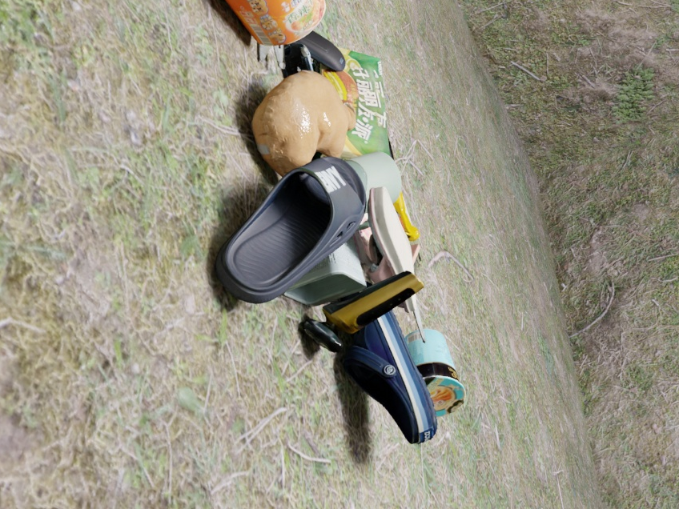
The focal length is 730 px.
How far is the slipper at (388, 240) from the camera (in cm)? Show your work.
Edges: (382, 187), (385, 279)
True span across the line of sight ~ 13.4 cm
Apparent span = sqrt((385 - 382)**2 + (279 - 187)**2) = 92 px
Distance = focal length * true span / apparent span = 730 * 13.4 / 92 = 106.3 cm
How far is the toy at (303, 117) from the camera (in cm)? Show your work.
Edges: (254, 139), (353, 107)
True span across the line of sight ~ 14.9 cm
Apparent span = sqrt((353 - 254)**2 + (139 - 107)**2) = 104 px
Distance = focal length * true span / apparent span = 730 * 14.9 / 104 = 104.6 cm
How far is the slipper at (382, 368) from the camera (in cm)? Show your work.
Edges: (362, 326), (416, 443)
True span across the line of sight ~ 18.5 cm
Apparent span = sqrt((416 - 362)**2 + (443 - 326)**2) = 129 px
Distance = focal length * true span / apparent span = 730 * 18.5 / 129 = 104.7 cm
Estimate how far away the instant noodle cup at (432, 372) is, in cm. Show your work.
Edges: (418, 330), (450, 413)
True span across the line of sight ~ 14.8 cm
Apparent span = sqrt((450 - 418)**2 + (413 - 330)**2) = 89 px
Distance = focal length * true span / apparent span = 730 * 14.8 / 89 = 121.4 cm
